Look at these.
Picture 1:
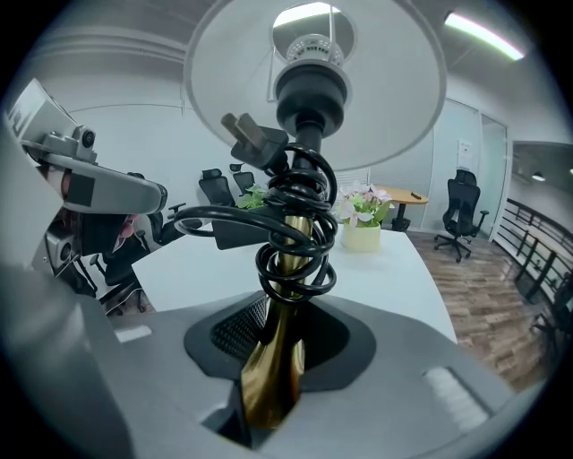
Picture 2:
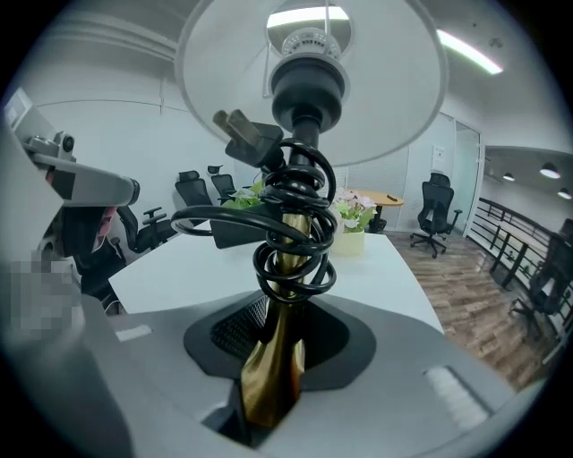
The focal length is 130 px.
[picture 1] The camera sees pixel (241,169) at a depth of 2468 millimetres.
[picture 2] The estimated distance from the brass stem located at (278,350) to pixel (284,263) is 69 millimetres.
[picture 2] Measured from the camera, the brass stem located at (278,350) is 79 millimetres away.
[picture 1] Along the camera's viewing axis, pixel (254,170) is 2682 millimetres out.
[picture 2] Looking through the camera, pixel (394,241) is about 1814 millimetres away.
